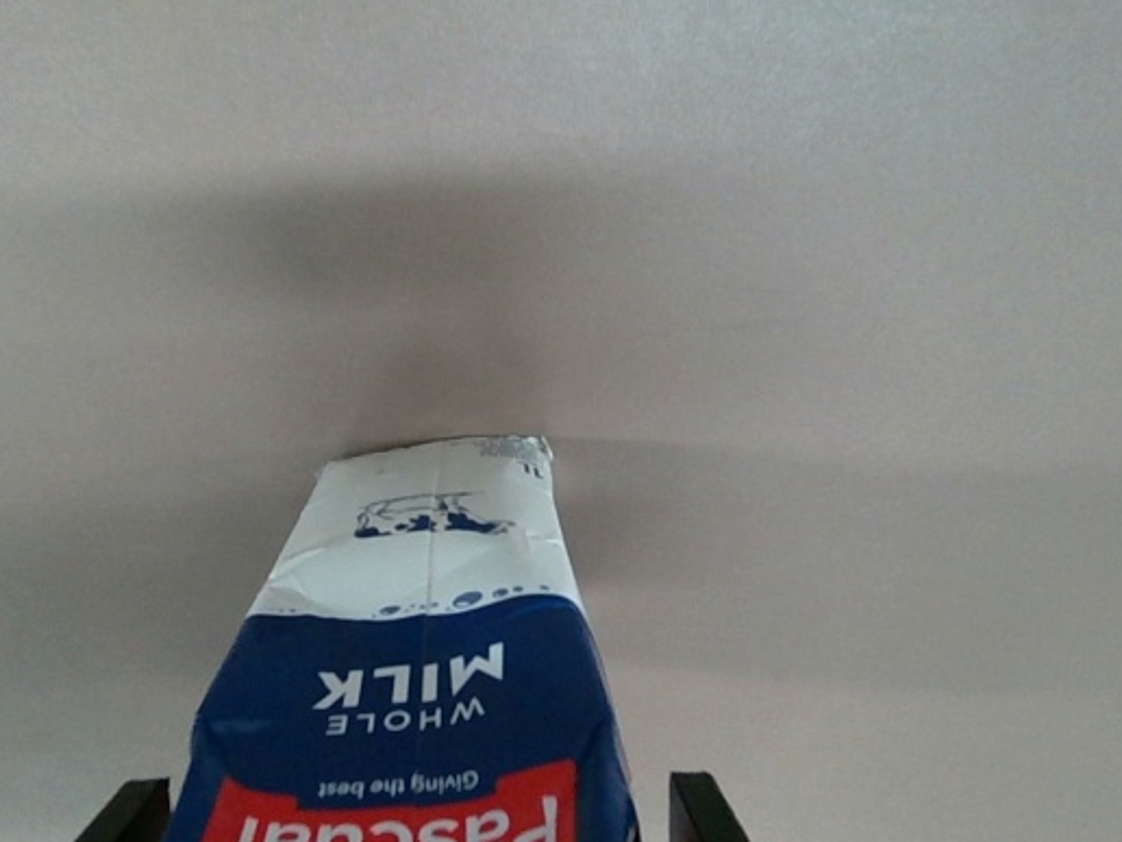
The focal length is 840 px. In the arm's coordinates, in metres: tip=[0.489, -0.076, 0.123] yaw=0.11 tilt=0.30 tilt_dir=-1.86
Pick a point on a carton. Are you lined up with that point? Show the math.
Carton: at (403, 825)
Going straight down, the gripper lands at: (487, 519)
Error right in the picture ≈ 0.004 m
Error up in the picture ≈ 0.024 m (measured parallel to the ground, though from here the point appears below the landing spot)
Picture right, in the arm's axes = (cos(yaw), sin(yaw)) = (cos(0.11), sin(0.11)) = (0.994, 0.110)
Picture up, in the arm's axes = (-sin(yaw), cos(yaw)) = (-0.110, 0.994)
Move = error right × picture right + error up × picture up = 0.004 × (0.994, 0.110) + 0.024 × (-0.110, 0.994) = (0.001, 0.024) m
Goal = tip + move = (0.489, -0.076) + (0.001, 0.024) = (0.490, -0.052) m
Distance to move = √(0.001² + 0.024²) = 0.024 m
Lined up (within 0.02 m)? 0.024 ≥ 0.02, so no
